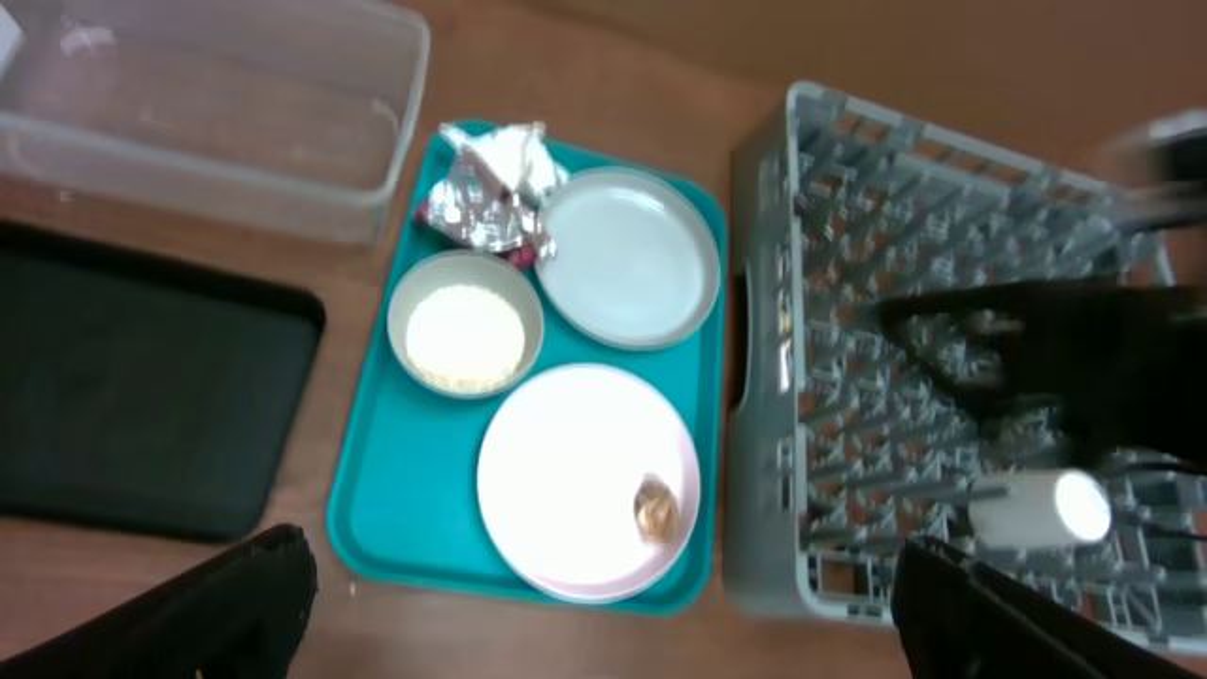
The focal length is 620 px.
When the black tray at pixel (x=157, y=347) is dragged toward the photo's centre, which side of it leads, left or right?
Right
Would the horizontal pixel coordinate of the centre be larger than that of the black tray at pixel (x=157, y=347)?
Yes
